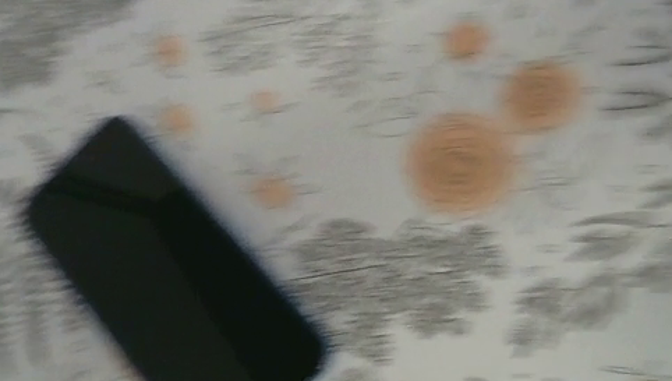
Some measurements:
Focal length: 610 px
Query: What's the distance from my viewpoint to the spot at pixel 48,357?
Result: Approx. 25.6 cm.
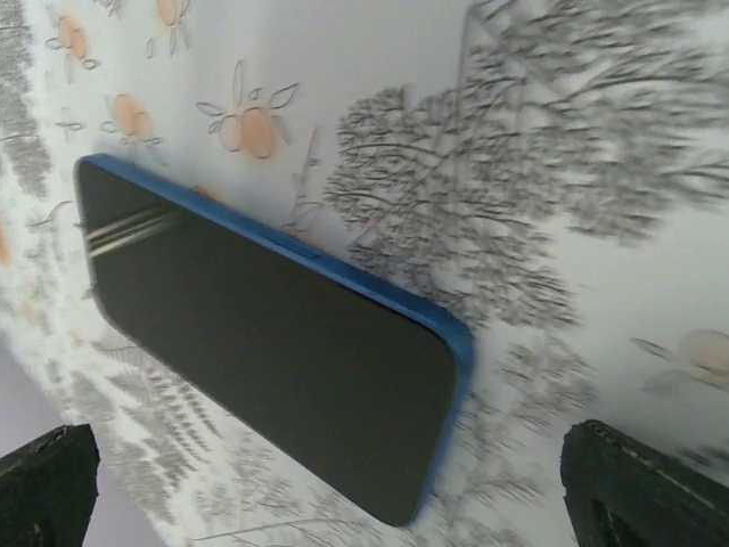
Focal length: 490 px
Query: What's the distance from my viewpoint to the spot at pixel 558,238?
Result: Approx. 9.0 cm.
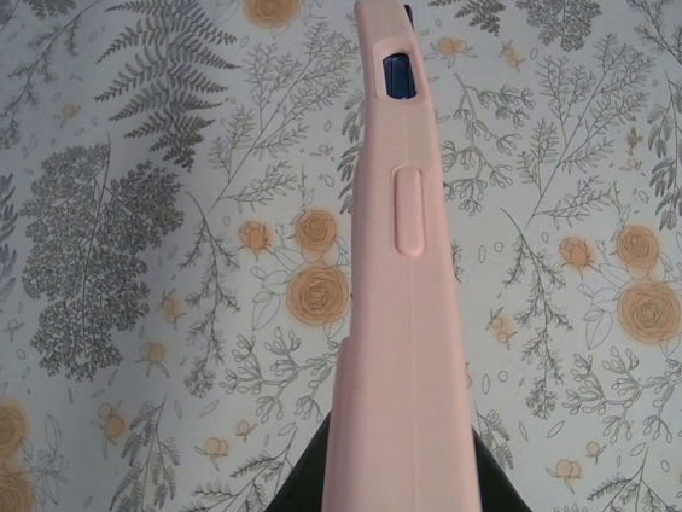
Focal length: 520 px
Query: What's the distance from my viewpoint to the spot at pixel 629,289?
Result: Approx. 30.8 cm.
